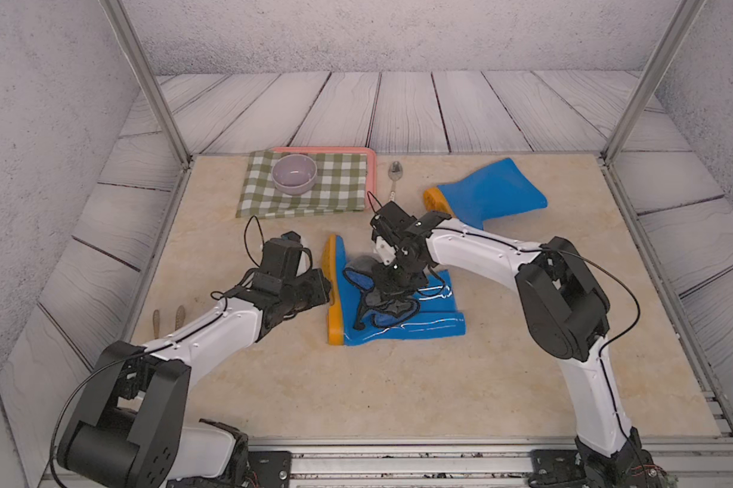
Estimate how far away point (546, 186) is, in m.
1.167
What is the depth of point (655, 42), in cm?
101.1
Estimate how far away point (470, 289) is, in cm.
97.5
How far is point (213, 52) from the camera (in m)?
1.035
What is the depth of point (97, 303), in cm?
88.8
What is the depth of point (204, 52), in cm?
103.4
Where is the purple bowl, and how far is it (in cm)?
(294, 174), 113.9 cm
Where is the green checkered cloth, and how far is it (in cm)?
(340, 186), 116.0 cm
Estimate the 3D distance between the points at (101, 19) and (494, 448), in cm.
111.2
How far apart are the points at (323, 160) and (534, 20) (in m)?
0.611
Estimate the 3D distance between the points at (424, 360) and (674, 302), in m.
0.590
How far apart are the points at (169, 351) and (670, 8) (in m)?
1.115
